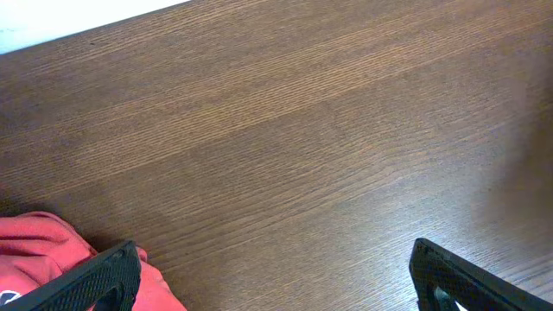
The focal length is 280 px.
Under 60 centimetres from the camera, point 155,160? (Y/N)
Y
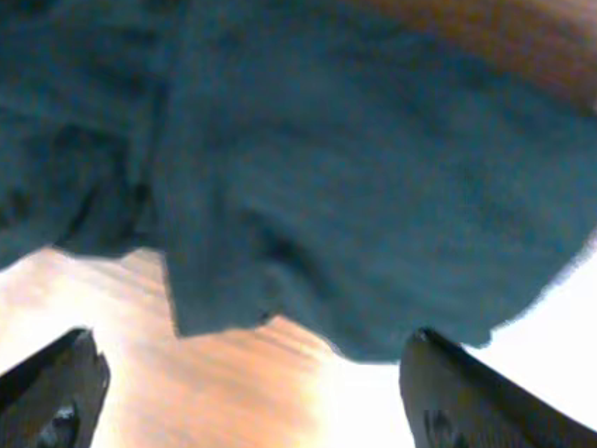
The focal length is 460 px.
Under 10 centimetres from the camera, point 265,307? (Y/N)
N
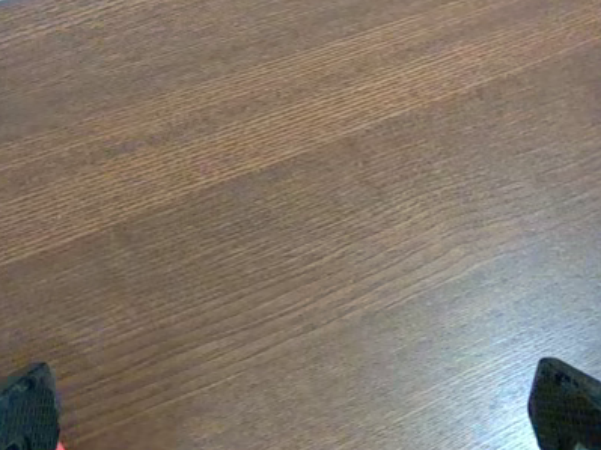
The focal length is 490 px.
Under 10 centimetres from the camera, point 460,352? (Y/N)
N
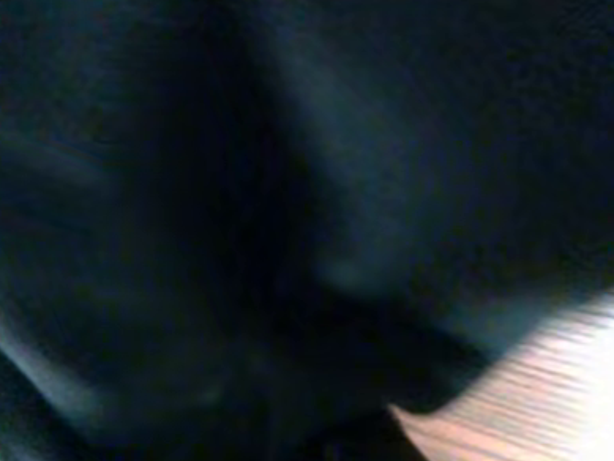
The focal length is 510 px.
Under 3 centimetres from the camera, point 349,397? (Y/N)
N
